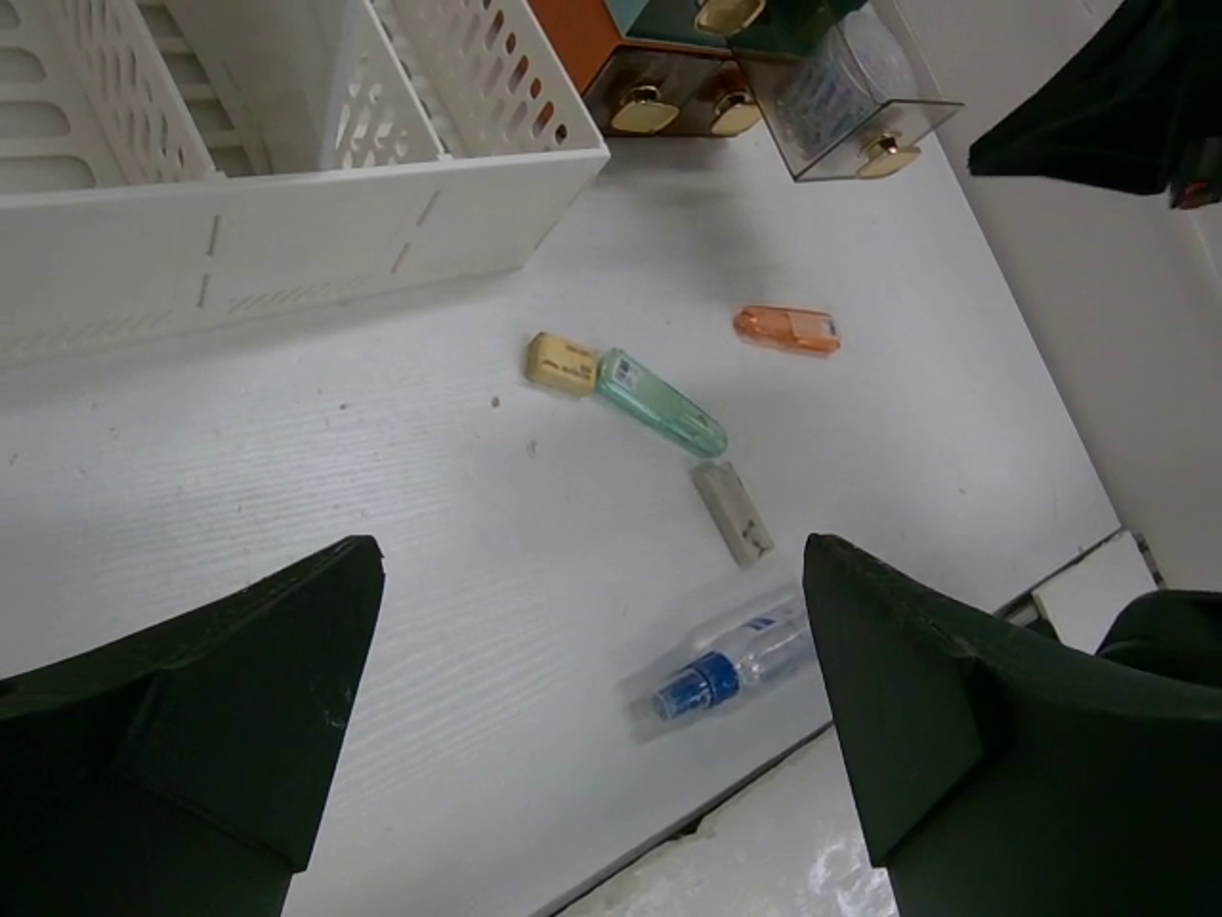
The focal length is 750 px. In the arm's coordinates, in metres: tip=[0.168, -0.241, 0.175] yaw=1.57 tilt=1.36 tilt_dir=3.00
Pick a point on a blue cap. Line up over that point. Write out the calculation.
Blue cap: at (707, 682)
Going straight down, the gripper lands at: (361, 675)
Error right in the image ~ 0.148 m
Error up in the image ~ 0.005 m
Image right, in the arm's axes = (cos(yaw), sin(yaw)) = (cos(1.57), sin(1.57)) = (0.001, 1.000)
Image up, in the arm's axes = (-sin(yaw), cos(yaw)) = (-1.000, 0.001)
Move = error right * image right + error up * image up = 0.148 * (0.001, 1.000) + 0.005 * (-1.000, 0.001) = (-0.005, 0.148) m
New position = tip + move = (0.168, -0.241) + (-0.005, 0.148) = (0.163, -0.093) m
Length of the move = sqrt((-0.005)**2 + 0.148**2) = 0.148 m
Lined up before moving (within 0.02 m)? 0.148 >= 0.02, so no
